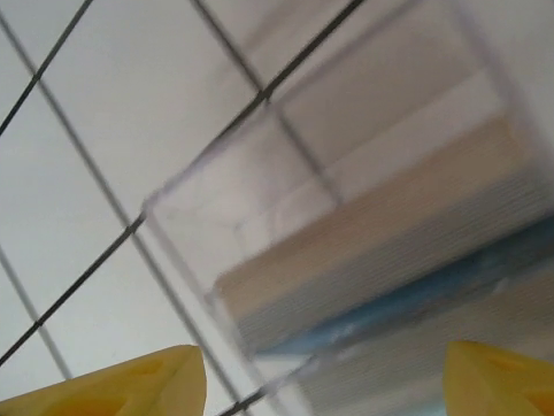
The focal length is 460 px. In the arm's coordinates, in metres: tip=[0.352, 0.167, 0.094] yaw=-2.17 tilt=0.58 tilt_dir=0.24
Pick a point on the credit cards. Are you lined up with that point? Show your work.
Credit cards: pixel (429, 264)
Where the gripper would land: (360, 330)
Offset right in the image ≈ 0.018 m
Offset up in the image ≈ 0.020 m
Image right, in the arm's axes = (cos(yaw), sin(yaw)) = (cos(-2.17), sin(-2.17)) = (-0.564, -0.826)
Image up, in the arm's axes = (-sin(yaw), cos(yaw)) = (0.826, -0.564)
Move = offset right * image right + offset up * image up = 0.018 * (-0.564, -0.826) + 0.020 * (0.826, -0.564) = (0.006, -0.026) m
Goal = tip + move = (0.352, 0.167) + (0.006, -0.026) = (0.358, 0.141) m
Distance to move = sqrt(0.006^2 + (-0.026)^2) = 0.027 m
Lined up (within 0.02 m)? 0.027 >= 0.02, so no
